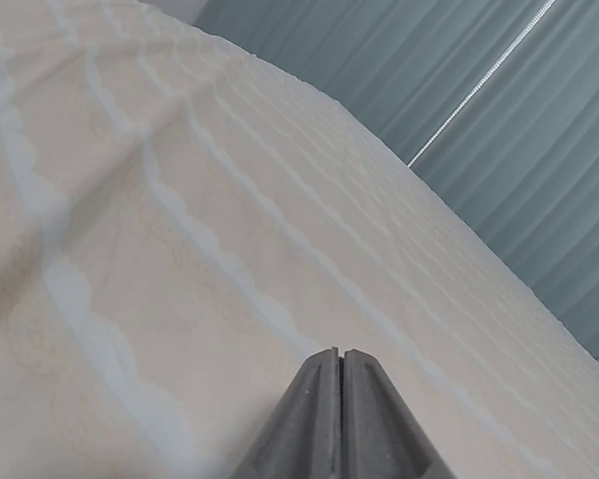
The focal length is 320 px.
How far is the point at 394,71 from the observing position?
123.0 centimetres

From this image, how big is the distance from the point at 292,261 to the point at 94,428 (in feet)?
0.474

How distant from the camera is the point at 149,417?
3.67 inches

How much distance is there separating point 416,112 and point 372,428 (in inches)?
54.68

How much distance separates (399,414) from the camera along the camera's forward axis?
2.69 inches

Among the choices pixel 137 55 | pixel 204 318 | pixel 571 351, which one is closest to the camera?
pixel 204 318

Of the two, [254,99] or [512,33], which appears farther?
[512,33]

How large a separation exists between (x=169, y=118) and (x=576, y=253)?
1531mm

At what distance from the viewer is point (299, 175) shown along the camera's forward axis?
0.315 metres

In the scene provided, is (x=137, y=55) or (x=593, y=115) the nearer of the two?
(x=137, y=55)

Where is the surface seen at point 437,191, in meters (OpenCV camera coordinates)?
(0.591, -0.200, 1.263)

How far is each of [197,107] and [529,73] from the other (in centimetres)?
136.3

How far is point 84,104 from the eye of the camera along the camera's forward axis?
0.170 meters

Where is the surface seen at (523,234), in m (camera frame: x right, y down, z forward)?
(0.942, 0.005, 1.138)

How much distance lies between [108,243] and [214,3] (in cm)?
211.7

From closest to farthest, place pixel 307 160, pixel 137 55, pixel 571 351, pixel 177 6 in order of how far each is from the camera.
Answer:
pixel 137 55 → pixel 307 160 → pixel 571 351 → pixel 177 6

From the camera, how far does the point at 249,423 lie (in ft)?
0.371

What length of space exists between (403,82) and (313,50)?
494 millimetres

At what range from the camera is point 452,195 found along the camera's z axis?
123.9cm

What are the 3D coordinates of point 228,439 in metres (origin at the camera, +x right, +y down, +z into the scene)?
(-0.026, 0.071, 0.104)

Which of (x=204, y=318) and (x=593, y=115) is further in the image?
(x=593, y=115)

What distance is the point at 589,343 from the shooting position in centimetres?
110.1

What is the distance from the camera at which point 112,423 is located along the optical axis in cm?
8.4
